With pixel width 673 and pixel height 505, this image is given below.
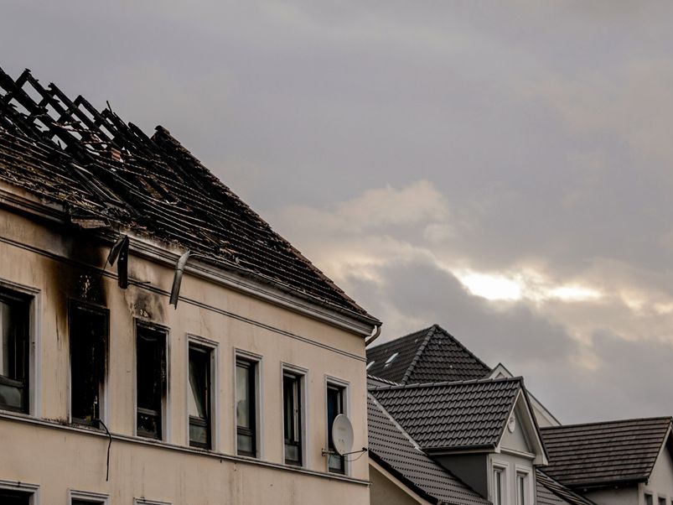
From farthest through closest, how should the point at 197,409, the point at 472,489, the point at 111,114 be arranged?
the point at 472,489 > the point at 111,114 > the point at 197,409

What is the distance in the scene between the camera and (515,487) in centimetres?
3826

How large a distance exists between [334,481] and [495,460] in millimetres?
9034

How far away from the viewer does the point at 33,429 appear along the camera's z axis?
21.1 m

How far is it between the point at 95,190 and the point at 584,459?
2702cm

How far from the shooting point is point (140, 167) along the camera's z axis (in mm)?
29147

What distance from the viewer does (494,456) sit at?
122 feet

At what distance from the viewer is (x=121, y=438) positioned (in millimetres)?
23078

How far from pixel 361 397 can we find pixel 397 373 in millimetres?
15537

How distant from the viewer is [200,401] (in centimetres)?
2579

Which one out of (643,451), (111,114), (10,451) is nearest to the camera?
(10,451)

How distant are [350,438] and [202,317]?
16.4 ft

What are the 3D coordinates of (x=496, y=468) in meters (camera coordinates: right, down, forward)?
(3.68, 4.96, 37.50)

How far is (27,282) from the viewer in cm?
2152

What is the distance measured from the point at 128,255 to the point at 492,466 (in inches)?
611

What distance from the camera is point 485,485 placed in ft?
121

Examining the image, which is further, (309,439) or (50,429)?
(309,439)

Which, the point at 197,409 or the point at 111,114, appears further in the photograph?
the point at 111,114

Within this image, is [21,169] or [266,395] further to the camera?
[266,395]

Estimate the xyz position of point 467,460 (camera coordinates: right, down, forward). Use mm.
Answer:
(2982, 4732, 37201)

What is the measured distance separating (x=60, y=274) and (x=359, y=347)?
9.85 m

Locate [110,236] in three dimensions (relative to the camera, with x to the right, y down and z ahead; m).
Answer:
(-3.22, -0.23, 23.09)

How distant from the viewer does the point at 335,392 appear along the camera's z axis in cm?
3013
